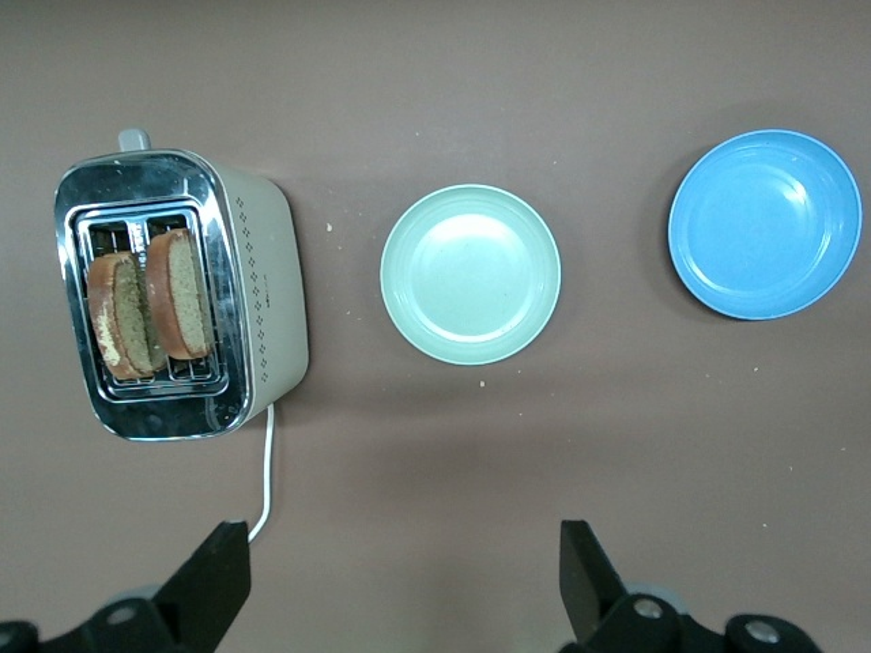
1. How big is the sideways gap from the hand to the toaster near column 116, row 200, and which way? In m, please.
0.26 m left
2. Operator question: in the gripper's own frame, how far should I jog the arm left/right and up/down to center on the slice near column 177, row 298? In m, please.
0.20 m left, 0.07 m up
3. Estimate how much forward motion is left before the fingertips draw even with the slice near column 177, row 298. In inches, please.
around 10 in
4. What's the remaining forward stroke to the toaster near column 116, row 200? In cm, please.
around 28 cm
